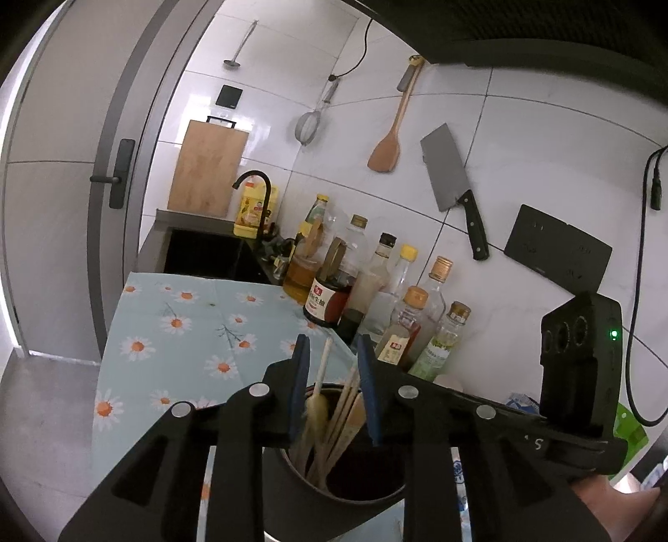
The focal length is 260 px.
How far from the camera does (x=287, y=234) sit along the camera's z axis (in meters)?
1.000

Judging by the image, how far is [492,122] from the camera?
1.161ft

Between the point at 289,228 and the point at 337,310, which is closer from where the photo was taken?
the point at 337,310

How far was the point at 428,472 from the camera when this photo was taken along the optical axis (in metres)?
0.047

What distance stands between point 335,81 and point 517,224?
3.035 feet

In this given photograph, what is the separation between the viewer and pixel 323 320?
58.1cm

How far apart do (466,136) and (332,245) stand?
1.199 ft

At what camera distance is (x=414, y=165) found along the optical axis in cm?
51.6

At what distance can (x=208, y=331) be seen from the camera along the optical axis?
421 millimetres

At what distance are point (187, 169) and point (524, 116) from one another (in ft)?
3.434

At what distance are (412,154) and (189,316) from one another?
583 millimetres

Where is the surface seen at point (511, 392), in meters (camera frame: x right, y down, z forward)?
(0.277, 0.180, 0.309)

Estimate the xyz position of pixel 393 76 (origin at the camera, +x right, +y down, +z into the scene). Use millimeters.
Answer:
(171, -600, 574)

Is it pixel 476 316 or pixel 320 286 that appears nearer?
pixel 476 316

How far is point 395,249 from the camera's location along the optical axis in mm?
545

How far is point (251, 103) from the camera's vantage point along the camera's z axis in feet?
2.658

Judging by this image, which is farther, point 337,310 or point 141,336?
point 337,310
